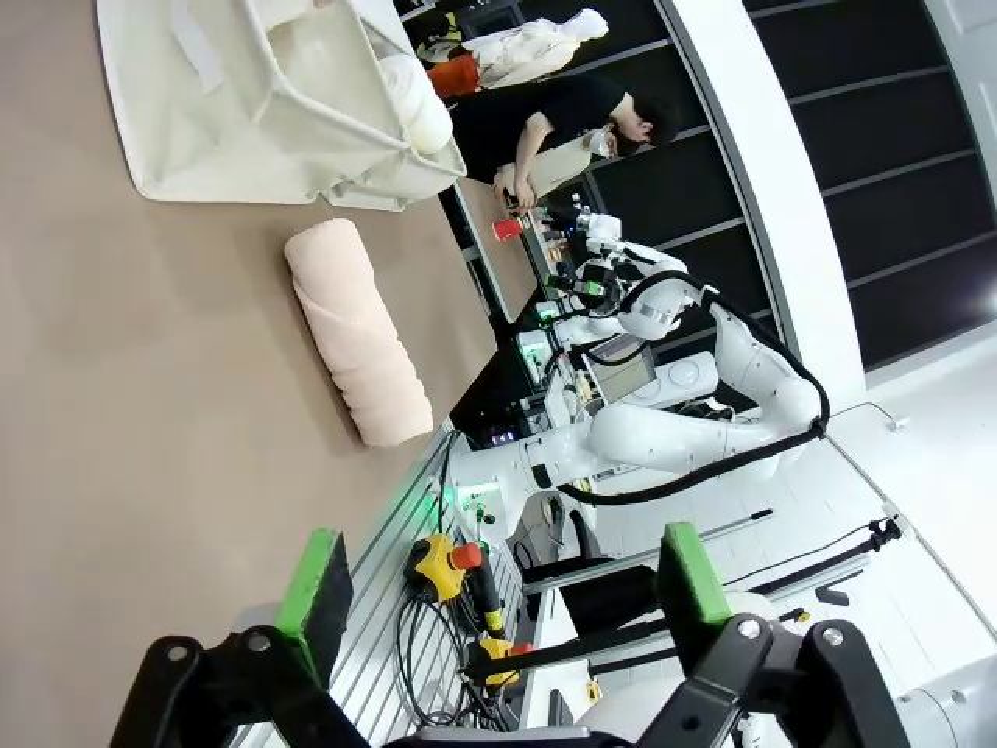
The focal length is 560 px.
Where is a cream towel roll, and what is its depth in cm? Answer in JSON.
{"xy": [354, 334], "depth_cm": 48.3}
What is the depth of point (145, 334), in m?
0.305
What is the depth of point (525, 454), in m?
1.051
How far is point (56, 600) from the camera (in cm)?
19.1
